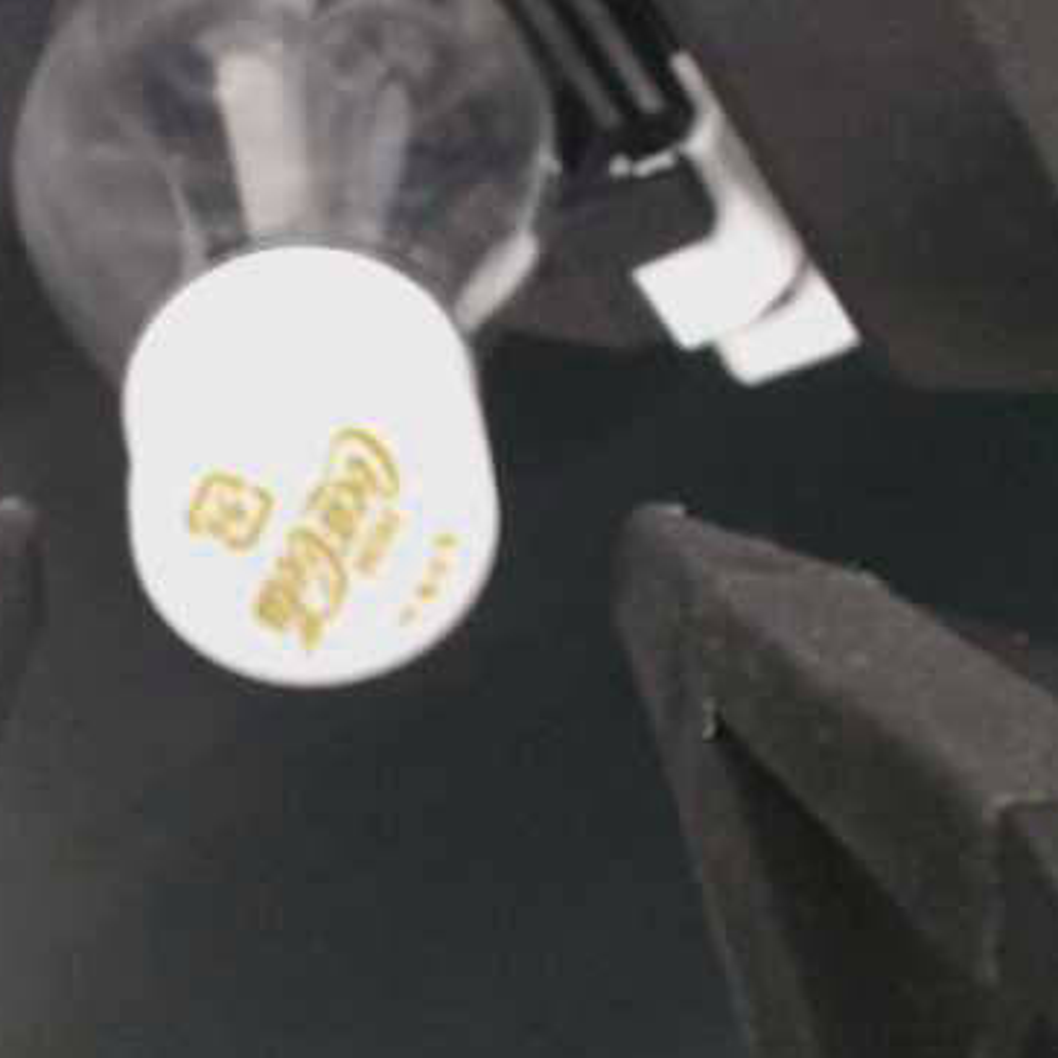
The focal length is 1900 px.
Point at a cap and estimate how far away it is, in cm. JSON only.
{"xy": [307, 467], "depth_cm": 16.1}
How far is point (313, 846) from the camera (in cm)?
40.4
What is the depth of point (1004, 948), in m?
0.090
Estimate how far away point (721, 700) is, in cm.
13.9
